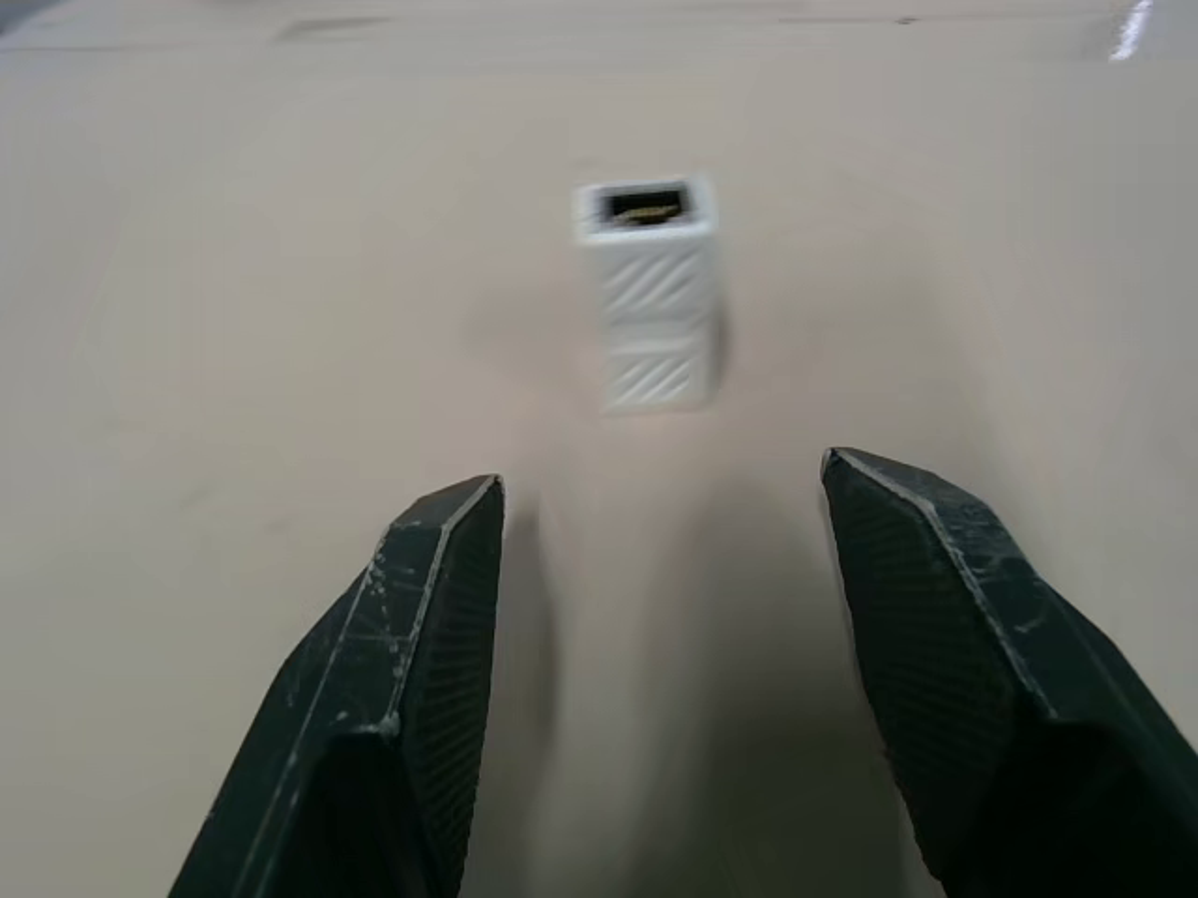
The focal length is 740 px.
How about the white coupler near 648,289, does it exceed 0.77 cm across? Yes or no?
Yes
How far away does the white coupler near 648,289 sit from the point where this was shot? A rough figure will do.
0.11 m, roughly.
